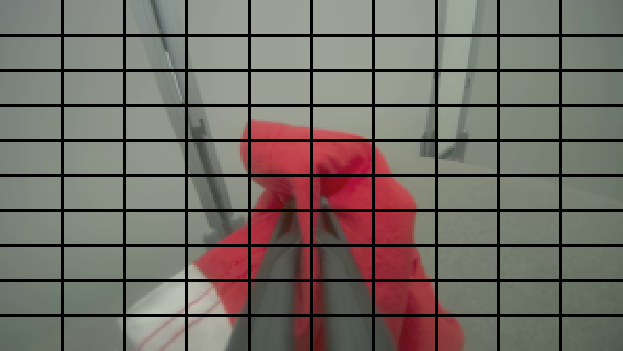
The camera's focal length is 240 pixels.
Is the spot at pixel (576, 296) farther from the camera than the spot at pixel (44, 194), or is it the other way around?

The spot at pixel (44, 194)

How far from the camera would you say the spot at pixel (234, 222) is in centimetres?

63 centimetres

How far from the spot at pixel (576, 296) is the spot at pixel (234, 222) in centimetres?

61 centimetres

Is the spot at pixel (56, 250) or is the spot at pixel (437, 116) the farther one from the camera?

The spot at pixel (437, 116)

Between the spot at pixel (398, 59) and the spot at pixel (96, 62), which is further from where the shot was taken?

The spot at pixel (398, 59)

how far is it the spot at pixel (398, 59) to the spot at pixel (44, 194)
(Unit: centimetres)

99 centimetres

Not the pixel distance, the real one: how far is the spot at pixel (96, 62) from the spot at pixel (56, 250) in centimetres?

33 centimetres

